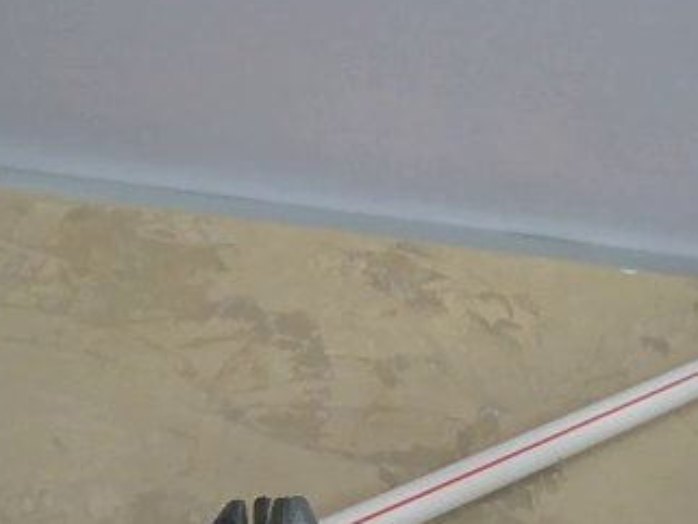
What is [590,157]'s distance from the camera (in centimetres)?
67.7

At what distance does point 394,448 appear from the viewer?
57.9 cm

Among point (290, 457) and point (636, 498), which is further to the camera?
point (636, 498)

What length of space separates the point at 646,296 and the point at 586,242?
0.06m

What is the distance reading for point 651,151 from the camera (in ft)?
2.22

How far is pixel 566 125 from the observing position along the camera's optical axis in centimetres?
65.0

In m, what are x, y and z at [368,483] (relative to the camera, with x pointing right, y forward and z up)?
(0.012, 0.558, -0.135)

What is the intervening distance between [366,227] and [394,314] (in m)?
0.08

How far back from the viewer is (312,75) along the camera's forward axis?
0.60 metres

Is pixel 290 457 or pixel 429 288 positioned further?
pixel 429 288

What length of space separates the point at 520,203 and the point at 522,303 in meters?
0.08

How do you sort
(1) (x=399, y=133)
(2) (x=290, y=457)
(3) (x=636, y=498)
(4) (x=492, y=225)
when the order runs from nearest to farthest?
(2) (x=290, y=457) → (3) (x=636, y=498) → (1) (x=399, y=133) → (4) (x=492, y=225)

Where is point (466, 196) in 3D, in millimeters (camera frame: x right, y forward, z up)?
(86, 701, 46)

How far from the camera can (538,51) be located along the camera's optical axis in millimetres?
599

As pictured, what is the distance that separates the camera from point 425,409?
1.976 ft

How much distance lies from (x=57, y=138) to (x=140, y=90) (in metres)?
0.07

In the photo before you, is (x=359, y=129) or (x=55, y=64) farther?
(x=359, y=129)

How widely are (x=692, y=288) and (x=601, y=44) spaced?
0.24 metres

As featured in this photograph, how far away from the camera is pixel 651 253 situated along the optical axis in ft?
2.46

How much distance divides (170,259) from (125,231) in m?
0.04

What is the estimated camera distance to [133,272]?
61.0 cm

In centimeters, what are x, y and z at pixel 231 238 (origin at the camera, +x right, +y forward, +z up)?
(-8.1, 65.0, 1.5)

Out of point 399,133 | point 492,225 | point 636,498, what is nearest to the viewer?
point 636,498
